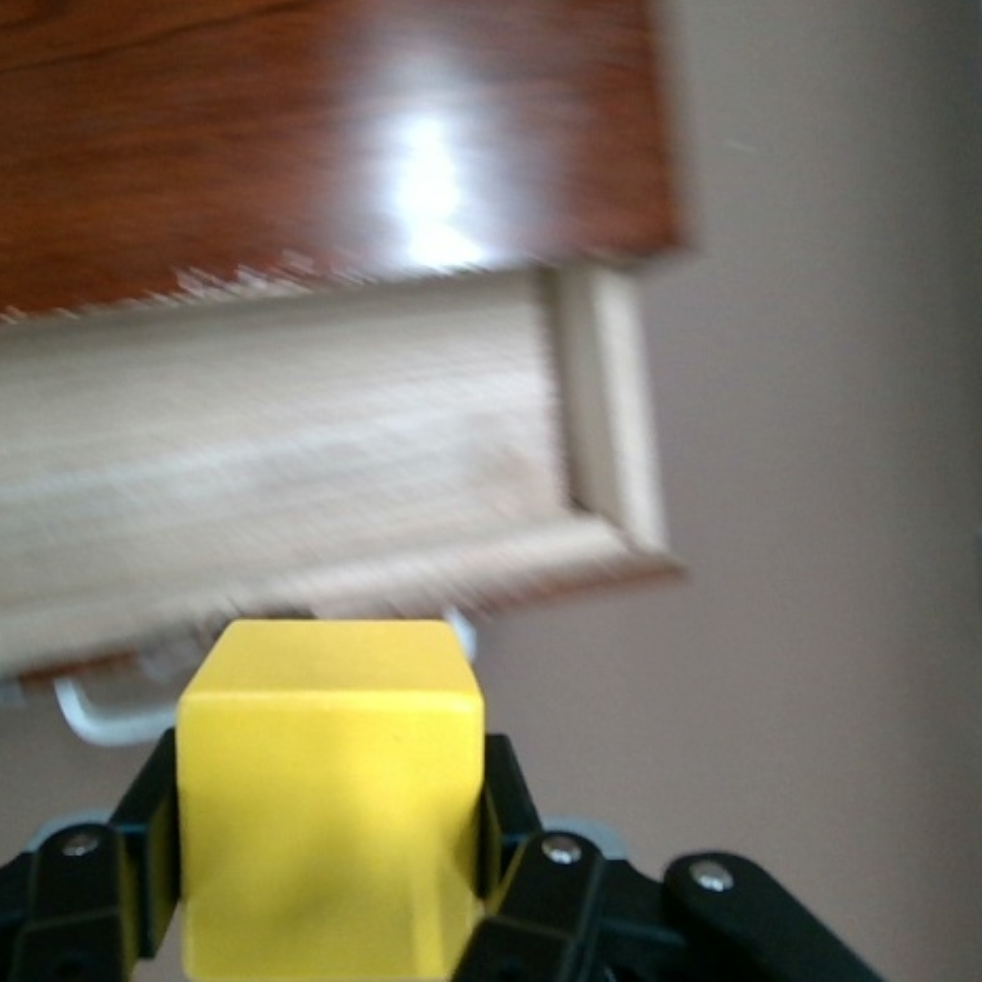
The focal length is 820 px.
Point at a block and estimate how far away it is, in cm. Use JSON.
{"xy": [329, 734], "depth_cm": 13.2}
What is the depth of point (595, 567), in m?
0.310
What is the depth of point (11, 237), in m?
0.256
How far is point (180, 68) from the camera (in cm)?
26.2
